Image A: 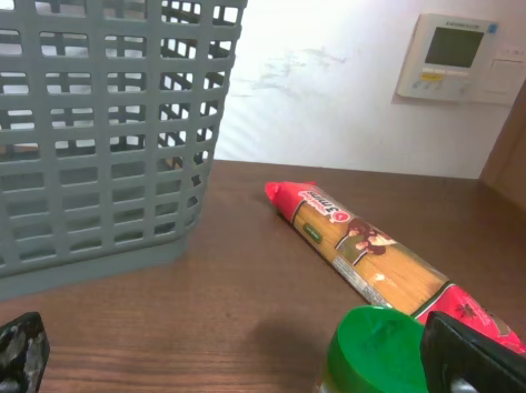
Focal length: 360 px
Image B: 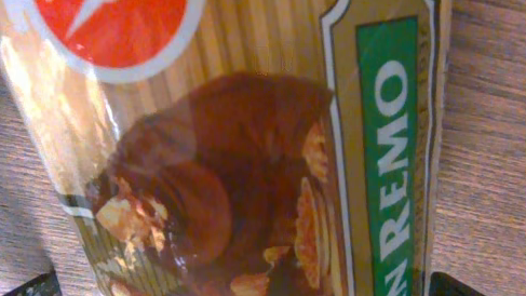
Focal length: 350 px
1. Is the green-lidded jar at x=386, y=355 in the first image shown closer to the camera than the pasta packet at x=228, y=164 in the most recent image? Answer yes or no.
no
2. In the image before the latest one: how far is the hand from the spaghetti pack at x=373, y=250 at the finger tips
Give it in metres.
0.312
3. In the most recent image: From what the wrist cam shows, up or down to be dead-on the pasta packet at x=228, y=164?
up
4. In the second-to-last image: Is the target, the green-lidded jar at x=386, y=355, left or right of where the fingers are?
right
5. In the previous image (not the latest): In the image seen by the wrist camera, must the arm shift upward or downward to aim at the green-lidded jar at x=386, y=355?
down
